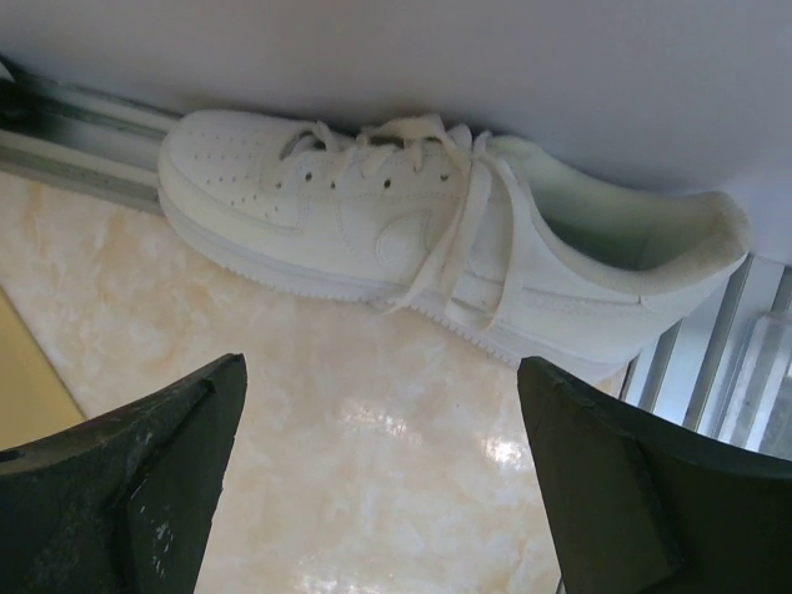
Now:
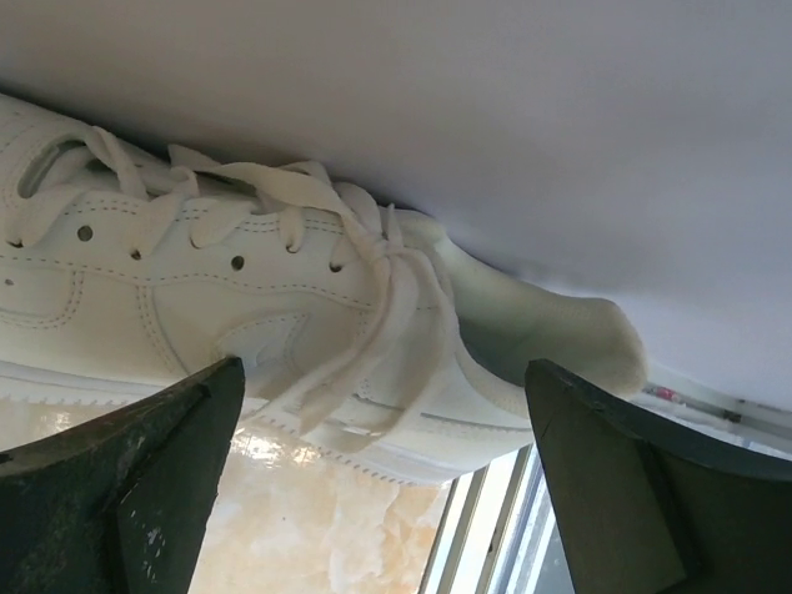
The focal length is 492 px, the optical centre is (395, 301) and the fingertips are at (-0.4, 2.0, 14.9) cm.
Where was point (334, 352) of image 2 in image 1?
[443, 233]
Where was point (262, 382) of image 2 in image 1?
[412, 267]
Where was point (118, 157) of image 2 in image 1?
[326, 135]
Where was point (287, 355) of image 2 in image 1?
[422, 242]
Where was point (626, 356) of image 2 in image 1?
[722, 233]
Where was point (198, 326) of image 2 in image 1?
[368, 227]
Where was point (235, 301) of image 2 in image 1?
[387, 209]
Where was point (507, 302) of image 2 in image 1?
[621, 208]
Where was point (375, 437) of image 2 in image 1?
[493, 315]
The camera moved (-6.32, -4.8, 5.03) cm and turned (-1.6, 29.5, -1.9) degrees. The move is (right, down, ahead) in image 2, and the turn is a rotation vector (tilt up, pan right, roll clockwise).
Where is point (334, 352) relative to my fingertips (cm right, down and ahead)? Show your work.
Match in image 1: (443, 233)
Lens distortion: small
Corrected for the turn = (443, 233) rotated by (1.6, -29.5, 1.9) degrees = (179, 209)
Disparity in x = 179 − 334 = -155 px
Pixels from centre = 179 − 395 = -216 px
Depth = (focal length × move right − pixels from centre × move ahead) ÷ disparity = (492 × (-6.32) − (-216) × 5.03) ÷ (-155) = (-3109.44 − (-1086.48)) ÷ (-155) = -2022.96 ÷ (-155) = 13.1 cm
Right of the camera = (x − centre x) × depth ÷ focal length = (334 − 395) × 13.1 ÷ 492 = -1.6 cm
Down from the camera = (y − centre y) × depth ÷ focal length = (352 − 301) × 13.1 ÷ 492 = 1.4 cm
From the fingertips = (right, down, depth) − fingertips = (-1.6, 1.4, 13.1) − (-0.4, 2.0, 14.9) = (-1.2, -0.6, -1.8) cm
Is that point where the fingertips would close? no
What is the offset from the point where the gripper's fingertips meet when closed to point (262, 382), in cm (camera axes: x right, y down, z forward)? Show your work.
Match in image 1: (412, 267)
Lens distortion: small
Corrected for the turn = (412, 267) rotated by (1.6, -29.5, 1.9) degrees = (140, 244)
Disparity in y = 244 − 382 = -138 px
Pixels from centre = 244 − 301 = -57 px
Depth = (focal length × move down − pixels from centre × move ahead) ÷ disparity = (492 × (-4.8) − (-57) × 5.03) ÷ (-138) = (-2361.6 − (-286.71)) ÷ (-138) = -2074.89 ÷ (-138) = 15.0 cm
Right of the camera = (x − centre x) × depth ÷ focal length = (262 − 395) × 15.0 ÷ 492 = -4.1 cm
Down from the camera = (y − centre y) × depth ÷ focal length = (382 − 301) × 15.0 ÷ 492 = 2.5 cm
From the fingertips = (right, down, depth) − fingertips = (-4.1, 2.5, 15.0) − (-0.4, 2.0, 14.9) = (-3.7, 0.5, 0.1) cm
Is that point where the fingertips would close? maybe
